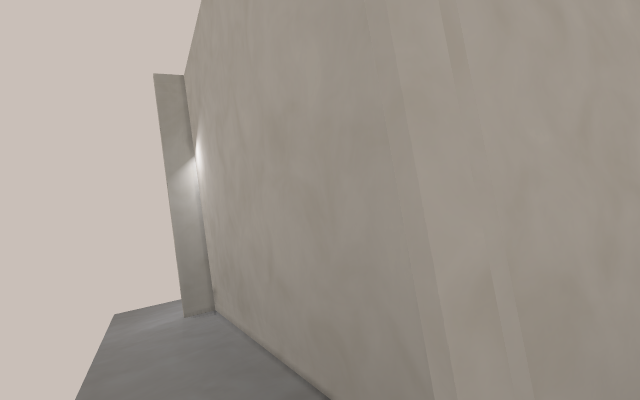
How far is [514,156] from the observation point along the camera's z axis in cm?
89.1

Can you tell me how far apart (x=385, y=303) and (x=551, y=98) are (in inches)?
31.95

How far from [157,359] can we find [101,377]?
0.360 m

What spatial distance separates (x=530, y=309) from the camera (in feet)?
2.741

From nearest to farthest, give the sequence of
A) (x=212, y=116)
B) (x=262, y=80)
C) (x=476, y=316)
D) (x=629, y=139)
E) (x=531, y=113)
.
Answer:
(x=476, y=316) → (x=531, y=113) → (x=629, y=139) → (x=262, y=80) → (x=212, y=116)

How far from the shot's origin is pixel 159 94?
163.53 inches

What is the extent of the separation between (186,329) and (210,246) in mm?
934

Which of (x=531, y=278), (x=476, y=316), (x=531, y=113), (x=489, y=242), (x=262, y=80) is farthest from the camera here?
(x=262, y=80)

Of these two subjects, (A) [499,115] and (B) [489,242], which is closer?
(B) [489,242]

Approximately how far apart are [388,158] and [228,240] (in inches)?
92.47

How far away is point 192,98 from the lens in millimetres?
3955

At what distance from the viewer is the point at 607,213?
1.073m

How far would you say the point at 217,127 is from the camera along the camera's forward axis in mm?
3014

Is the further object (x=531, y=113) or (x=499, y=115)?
(x=531, y=113)

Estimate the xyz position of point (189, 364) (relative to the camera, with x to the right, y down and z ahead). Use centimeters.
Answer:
(-90.6, 114.3, 237.2)

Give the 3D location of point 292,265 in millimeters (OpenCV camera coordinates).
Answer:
(-147, 351, 1831)

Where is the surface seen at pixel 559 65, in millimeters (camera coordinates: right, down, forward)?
(745, -419, 1063)

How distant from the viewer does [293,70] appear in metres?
1.573

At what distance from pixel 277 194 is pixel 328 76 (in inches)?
31.30

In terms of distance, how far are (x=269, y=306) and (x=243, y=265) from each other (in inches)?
22.81

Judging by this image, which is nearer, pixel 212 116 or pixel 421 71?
pixel 421 71

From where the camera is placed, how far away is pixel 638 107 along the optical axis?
4.234 ft

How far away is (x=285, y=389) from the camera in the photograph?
177.0 cm
